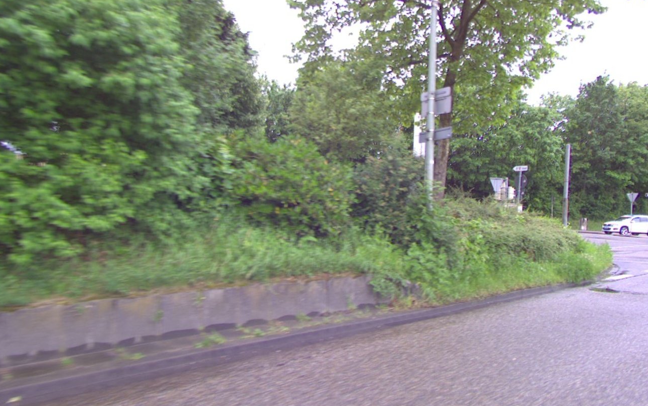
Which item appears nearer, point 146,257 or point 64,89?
point 64,89

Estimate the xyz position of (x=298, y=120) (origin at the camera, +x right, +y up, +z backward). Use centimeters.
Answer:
(-58, 180, -1133)

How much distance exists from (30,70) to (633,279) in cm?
1351

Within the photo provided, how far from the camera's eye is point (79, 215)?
5.33 meters

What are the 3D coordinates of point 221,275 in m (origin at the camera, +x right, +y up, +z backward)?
(-1.27, -0.85, -6.06)

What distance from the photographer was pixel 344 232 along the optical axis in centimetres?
819

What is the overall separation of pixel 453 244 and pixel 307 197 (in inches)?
133

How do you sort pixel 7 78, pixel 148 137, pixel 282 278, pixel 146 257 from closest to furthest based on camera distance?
1. pixel 7 78
2. pixel 148 137
3. pixel 146 257
4. pixel 282 278

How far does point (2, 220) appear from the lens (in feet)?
14.6

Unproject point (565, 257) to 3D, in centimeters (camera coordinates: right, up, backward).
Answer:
(572, -125, -1224)

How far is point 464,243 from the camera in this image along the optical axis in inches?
393

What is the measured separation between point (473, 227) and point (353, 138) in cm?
332

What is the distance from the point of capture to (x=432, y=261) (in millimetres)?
8787

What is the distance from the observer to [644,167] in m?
54.2

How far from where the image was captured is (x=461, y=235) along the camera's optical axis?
920cm

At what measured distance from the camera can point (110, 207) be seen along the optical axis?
549 cm

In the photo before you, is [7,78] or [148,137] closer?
[7,78]

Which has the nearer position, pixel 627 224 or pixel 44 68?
pixel 44 68

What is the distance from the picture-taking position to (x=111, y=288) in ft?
16.3

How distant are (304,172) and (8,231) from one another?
4564 mm

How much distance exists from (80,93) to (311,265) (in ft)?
11.8

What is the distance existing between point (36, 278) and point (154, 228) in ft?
5.22

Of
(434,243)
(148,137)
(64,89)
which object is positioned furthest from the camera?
(434,243)
